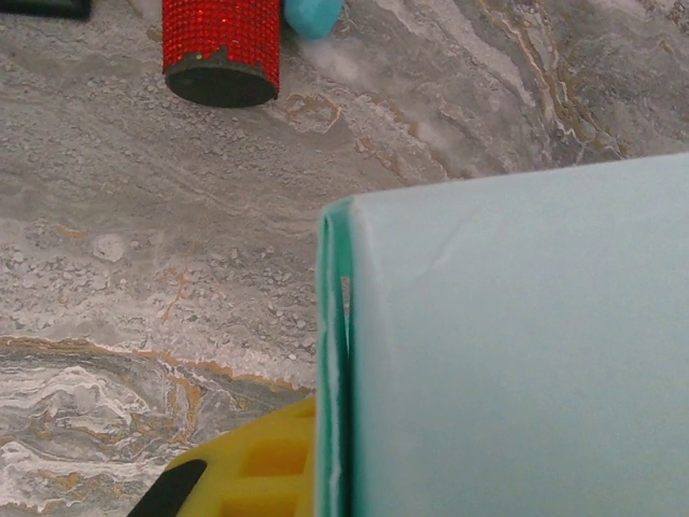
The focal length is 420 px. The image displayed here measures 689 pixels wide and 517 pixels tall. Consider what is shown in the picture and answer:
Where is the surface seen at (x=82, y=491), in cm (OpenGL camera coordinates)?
(-9.6, -8.4, -15.1)

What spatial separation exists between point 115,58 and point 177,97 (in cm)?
2.5

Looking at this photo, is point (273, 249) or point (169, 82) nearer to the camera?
point (169, 82)

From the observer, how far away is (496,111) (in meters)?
0.195

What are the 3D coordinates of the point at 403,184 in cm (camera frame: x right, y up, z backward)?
(2.3, 3.2, -18.3)

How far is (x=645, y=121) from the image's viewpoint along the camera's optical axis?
216mm

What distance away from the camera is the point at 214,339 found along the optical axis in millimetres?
163

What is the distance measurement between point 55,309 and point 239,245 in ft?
0.225

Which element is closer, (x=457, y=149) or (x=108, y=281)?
(x=108, y=281)

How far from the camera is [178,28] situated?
0.432 feet

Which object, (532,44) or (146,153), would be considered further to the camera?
(532,44)

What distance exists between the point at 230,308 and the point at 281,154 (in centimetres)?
6.5

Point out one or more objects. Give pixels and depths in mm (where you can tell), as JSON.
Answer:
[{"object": "box", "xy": [517, 345]}, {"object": "red tube", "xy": [221, 49], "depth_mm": 130}]

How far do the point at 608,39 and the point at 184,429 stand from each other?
10.51 inches

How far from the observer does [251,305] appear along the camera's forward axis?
0.547ft

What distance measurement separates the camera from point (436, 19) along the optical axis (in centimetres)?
18.9

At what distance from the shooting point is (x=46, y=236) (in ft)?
0.492

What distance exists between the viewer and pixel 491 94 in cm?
19.5
